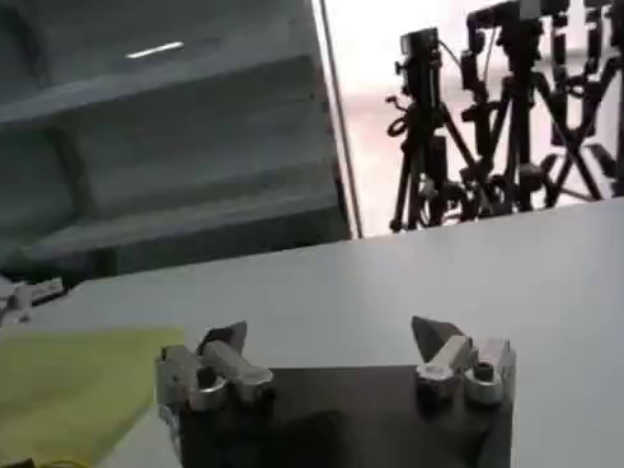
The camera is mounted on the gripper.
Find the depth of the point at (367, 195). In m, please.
1.47 m

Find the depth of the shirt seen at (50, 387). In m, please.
0.40 m

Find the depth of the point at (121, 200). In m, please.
1.50 m

